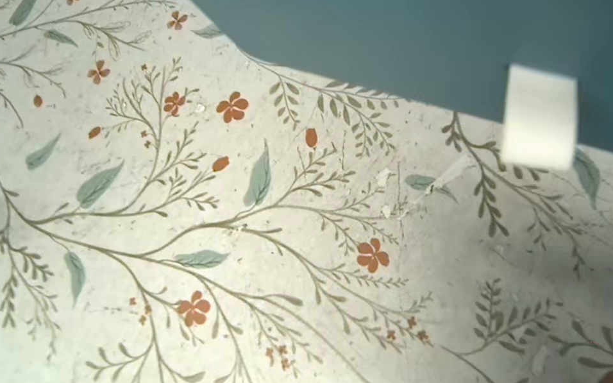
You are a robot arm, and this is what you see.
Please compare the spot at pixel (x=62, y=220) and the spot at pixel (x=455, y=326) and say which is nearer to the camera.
the spot at pixel (x=455, y=326)
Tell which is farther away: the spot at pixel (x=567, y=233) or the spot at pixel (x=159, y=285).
the spot at pixel (x=159, y=285)
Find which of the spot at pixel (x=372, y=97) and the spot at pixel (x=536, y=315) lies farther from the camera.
the spot at pixel (x=372, y=97)
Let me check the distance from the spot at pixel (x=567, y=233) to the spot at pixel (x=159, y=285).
18.9 centimeters
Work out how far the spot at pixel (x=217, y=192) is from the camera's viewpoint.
22.6 centimeters
